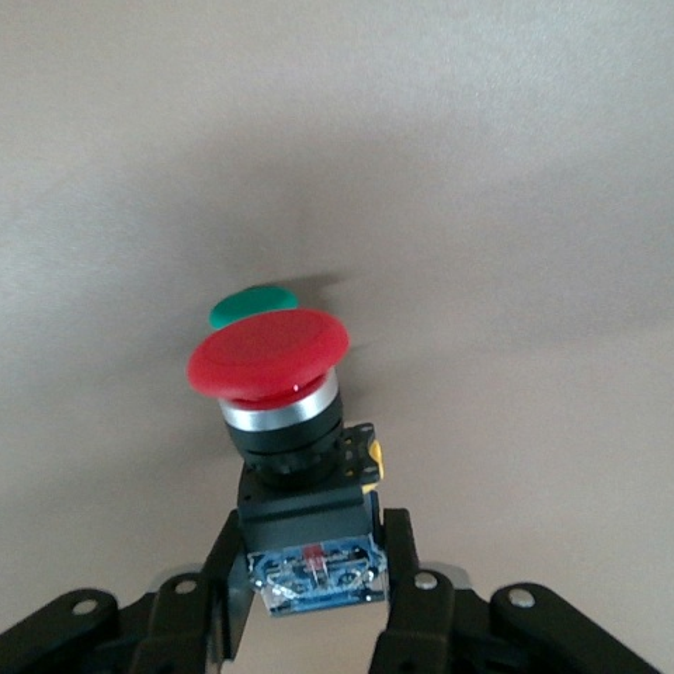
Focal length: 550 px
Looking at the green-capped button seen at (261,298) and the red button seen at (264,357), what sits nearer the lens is the red button.
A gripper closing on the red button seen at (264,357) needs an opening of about 4.0 cm.
